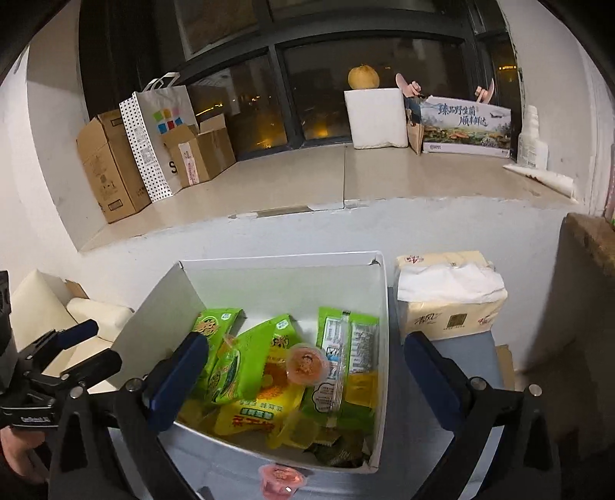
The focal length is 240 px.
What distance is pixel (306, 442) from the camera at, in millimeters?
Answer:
About 176 mm.
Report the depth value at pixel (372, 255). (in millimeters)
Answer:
Approximately 242 mm.
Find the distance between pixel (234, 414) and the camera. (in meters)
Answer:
It's 0.204 m away.
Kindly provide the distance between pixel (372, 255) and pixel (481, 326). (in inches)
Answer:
I'd say 7.1 in.
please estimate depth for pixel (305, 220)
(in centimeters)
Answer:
That's 36.2 cm.
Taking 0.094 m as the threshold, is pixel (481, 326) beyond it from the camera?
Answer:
Yes.
